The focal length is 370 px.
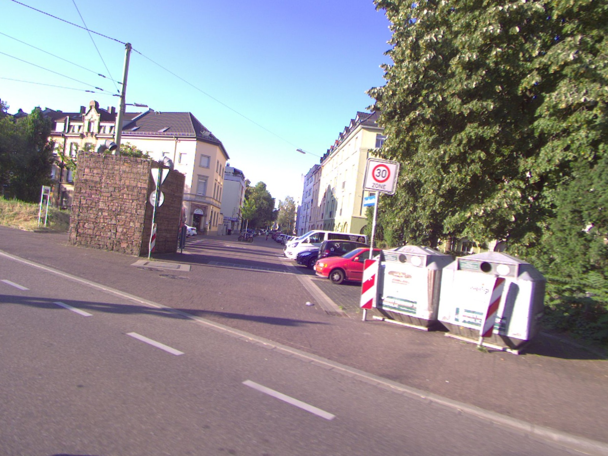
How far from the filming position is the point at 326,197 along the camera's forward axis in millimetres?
60029

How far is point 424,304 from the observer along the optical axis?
7432 millimetres

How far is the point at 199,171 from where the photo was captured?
4637 cm

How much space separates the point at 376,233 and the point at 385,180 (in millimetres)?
17441

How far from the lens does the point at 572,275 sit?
28.9 ft

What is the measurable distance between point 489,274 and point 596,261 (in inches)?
92.4

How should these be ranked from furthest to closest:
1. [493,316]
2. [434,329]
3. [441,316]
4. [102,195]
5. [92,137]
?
[92,137] → [102,195] → [434,329] → [441,316] → [493,316]

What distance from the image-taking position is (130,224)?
13745 millimetres

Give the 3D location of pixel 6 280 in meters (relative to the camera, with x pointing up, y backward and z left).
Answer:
(-0.98, -7.04, 5.80)

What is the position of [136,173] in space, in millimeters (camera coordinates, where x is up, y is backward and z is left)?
(1941, -13751, 6247)

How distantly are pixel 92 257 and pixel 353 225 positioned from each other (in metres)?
32.6

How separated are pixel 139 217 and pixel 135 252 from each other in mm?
1267

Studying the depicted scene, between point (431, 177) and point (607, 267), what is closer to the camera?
point (607, 267)

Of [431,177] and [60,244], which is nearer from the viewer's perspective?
[431,177]

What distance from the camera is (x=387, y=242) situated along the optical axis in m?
20.4

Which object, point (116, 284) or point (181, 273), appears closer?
point (116, 284)

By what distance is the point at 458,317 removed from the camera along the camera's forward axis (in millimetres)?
7010

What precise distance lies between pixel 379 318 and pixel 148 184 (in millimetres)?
9912

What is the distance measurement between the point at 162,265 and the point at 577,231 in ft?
38.0

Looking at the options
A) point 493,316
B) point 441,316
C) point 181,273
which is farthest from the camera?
point 181,273

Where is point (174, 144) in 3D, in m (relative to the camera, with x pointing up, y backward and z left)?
(10.08, -46.86, 16.30)

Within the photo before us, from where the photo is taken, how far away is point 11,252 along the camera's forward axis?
405 inches

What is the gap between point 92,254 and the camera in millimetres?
12516
